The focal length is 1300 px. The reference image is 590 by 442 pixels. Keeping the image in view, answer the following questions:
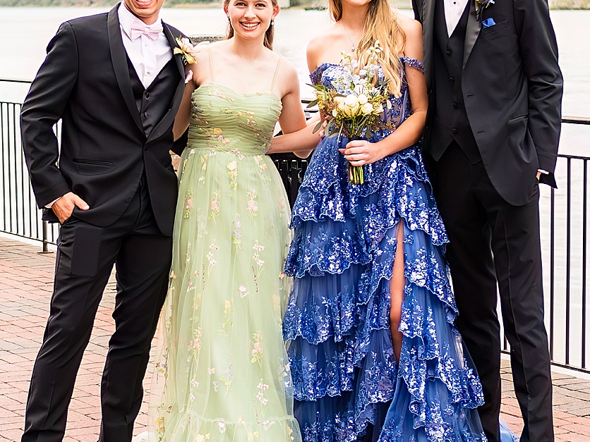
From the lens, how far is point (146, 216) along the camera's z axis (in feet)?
15.1

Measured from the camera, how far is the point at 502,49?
14.5 ft

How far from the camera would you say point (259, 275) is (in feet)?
15.5

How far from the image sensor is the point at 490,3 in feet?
14.5

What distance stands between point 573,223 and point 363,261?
13.7 meters

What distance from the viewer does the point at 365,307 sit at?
465cm

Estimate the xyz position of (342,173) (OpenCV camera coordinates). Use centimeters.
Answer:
(17, -17, 471)

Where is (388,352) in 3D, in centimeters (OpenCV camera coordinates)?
(33, 46, 462)

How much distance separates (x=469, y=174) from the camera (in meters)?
4.55

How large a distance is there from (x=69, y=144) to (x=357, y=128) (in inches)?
39.9

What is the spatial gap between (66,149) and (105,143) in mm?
158

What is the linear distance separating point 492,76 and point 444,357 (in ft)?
3.24

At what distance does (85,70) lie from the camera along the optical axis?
4.47 meters

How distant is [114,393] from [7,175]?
27.7 ft

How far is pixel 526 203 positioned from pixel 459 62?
540mm

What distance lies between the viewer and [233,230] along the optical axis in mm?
4714

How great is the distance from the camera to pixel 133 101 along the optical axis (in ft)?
14.7

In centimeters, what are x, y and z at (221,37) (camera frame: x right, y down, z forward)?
(-41, -102, 716)
